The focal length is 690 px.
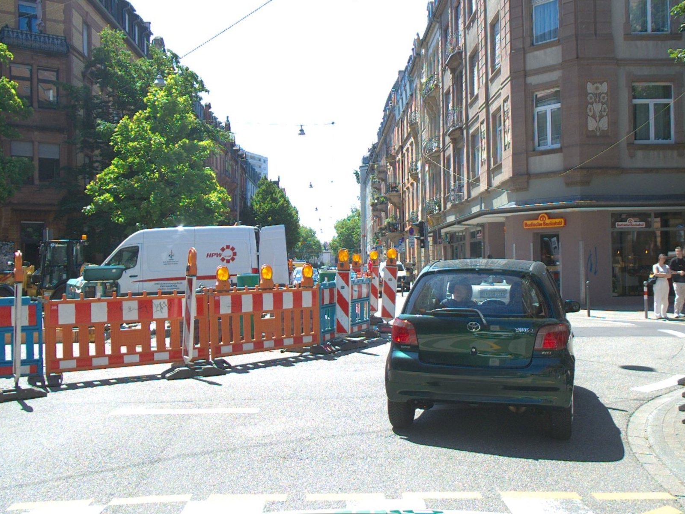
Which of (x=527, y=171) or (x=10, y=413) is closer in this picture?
(x=10, y=413)

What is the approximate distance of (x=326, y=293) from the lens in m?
11.9

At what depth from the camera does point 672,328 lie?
47.4ft

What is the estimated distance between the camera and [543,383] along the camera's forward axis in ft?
17.9

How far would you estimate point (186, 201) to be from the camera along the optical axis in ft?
103

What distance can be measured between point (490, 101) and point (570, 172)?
6.48m

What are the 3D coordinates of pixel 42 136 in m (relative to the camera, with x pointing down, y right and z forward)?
(-5.67, -14.84, 34.38)

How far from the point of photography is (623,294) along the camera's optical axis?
22951mm

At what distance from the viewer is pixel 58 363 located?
1059cm

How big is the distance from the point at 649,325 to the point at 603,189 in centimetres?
887

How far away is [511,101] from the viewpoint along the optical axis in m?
24.8

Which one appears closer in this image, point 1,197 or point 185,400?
point 185,400

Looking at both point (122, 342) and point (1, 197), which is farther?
point (1, 197)

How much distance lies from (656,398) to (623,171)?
17.0m

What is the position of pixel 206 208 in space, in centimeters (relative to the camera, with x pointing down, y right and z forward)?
(-229, -678, 3468)

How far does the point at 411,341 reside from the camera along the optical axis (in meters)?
5.87

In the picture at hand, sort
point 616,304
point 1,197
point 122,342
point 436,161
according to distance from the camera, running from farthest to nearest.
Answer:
point 436,161
point 1,197
point 616,304
point 122,342

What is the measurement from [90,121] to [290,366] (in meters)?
33.4

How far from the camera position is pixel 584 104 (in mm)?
23027

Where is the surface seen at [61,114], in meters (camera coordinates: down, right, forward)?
(-6.83, -14.15, 34.94)

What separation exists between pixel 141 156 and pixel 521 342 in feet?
98.5

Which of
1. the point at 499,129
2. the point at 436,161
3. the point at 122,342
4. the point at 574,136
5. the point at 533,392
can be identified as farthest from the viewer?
the point at 436,161

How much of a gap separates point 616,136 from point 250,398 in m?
19.2
